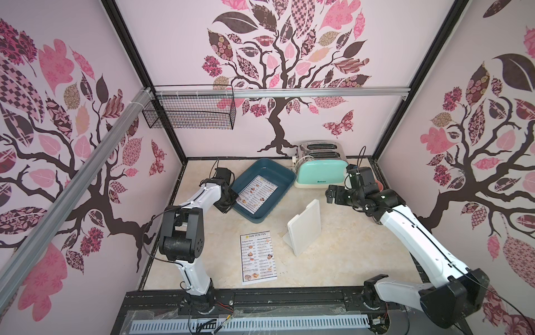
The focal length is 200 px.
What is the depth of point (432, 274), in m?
0.428
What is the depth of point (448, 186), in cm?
77.4
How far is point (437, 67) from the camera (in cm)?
84.1
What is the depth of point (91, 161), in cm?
60.6
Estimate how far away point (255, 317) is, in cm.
72.0
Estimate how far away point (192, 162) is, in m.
1.231
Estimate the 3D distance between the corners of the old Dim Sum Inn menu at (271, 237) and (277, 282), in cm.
18.1
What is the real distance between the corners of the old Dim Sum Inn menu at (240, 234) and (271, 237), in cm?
14.3
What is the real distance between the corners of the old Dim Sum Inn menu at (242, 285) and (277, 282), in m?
0.137
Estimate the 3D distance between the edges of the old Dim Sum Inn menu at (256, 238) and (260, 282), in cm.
18.0
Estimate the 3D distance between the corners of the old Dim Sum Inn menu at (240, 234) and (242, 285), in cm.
20.6
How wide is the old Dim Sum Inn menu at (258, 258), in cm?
14.1
